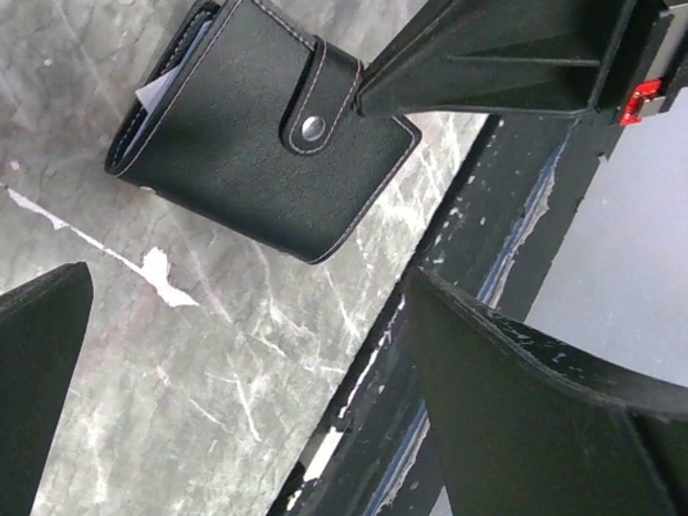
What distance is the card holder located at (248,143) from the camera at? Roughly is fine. about 20 cm
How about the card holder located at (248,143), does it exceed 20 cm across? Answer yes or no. no
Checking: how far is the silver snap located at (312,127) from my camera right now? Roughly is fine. about 21 cm
